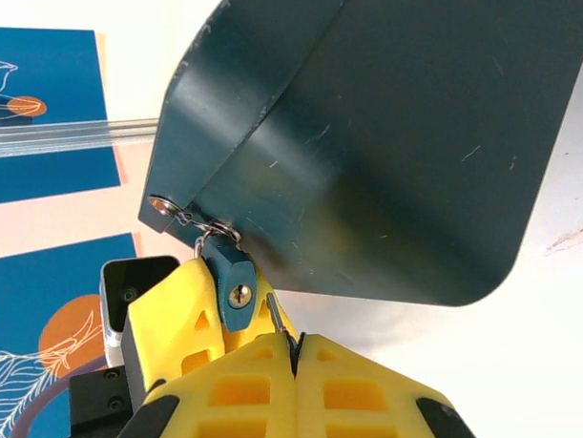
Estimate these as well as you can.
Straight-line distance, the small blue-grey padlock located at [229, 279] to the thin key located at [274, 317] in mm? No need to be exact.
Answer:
roughly 24mm
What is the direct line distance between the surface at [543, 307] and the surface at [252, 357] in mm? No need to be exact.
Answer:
Around 137mm, point to point.
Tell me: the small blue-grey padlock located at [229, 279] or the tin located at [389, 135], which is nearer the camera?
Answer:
The tin is the nearer one.
